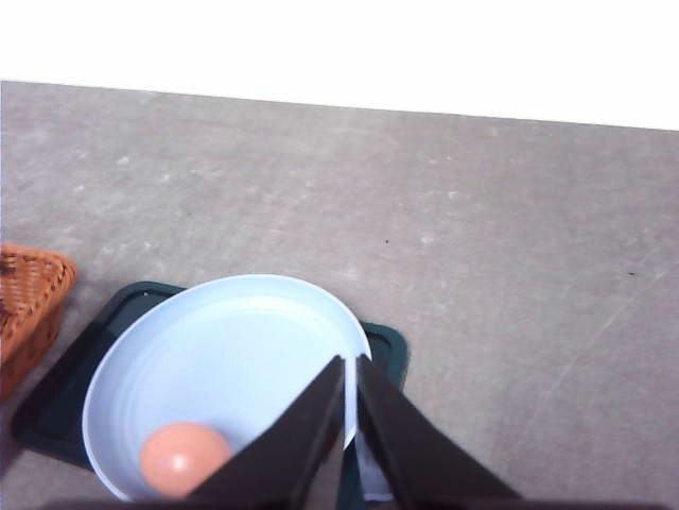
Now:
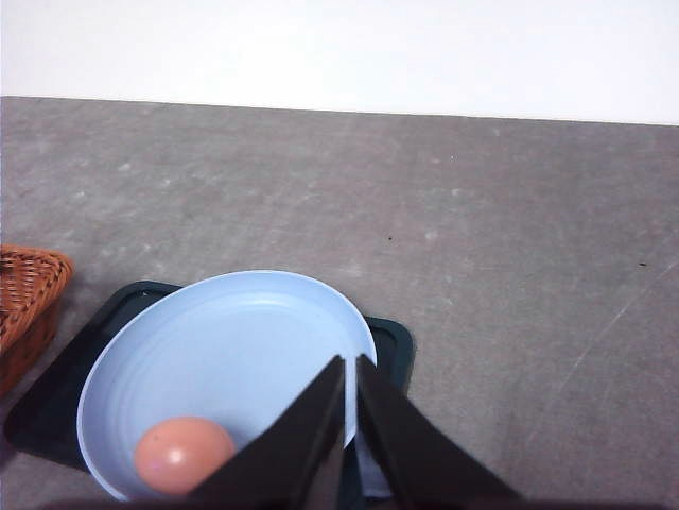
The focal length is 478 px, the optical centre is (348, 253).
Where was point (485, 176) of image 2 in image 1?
[481, 179]
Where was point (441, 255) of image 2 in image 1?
[437, 260]
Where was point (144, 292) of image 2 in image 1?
[145, 292]
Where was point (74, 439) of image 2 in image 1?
[80, 439]
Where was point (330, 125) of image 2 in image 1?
[329, 121]
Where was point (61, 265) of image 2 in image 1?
[64, 267]
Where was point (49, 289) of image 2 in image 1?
[53, 292]
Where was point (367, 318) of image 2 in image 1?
[363, 323]
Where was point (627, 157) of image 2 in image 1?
[622, 162]
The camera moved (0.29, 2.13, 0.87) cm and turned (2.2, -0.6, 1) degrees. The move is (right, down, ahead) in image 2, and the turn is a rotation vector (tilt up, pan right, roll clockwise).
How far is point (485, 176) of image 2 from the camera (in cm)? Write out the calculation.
Match in image 1: (481, 179)
Lens distortion: small
Without the rotation = (481, 179) rotated by (-2.2, 0.6, -1) degrees = (485, 195)
Shift in y = 195 - 176 = 19 px
Pixels from centre = 195 - 253 = -58 px
Depth = (focal length × move down - pixels from centre × move ahead) / shift = (478 × 2.13 - (-58) × 0.87) / 19 = (1018.14 - (-50.46)) / 19 = 1068.6 / 19 = 56.2 cm
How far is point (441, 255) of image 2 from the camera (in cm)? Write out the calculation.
Match in image 1: (437, 260)
Lens distortion: small
Without the rotation = (437, 260) rotated by (-2.2, 0.6, -1) degrees = (443, 277)
Shift in y = 277 - 255 = 22 px
Pixels from centre = 277 - 253 = 24 px
Depth = (focal length × move down - pixels from centre × move ahead) / shift = (478 × 2.13 - 24 × 0.87) / 22 = (1018.14 - 20.88) / 22 = 997.26 / 22 = 45.3 cm
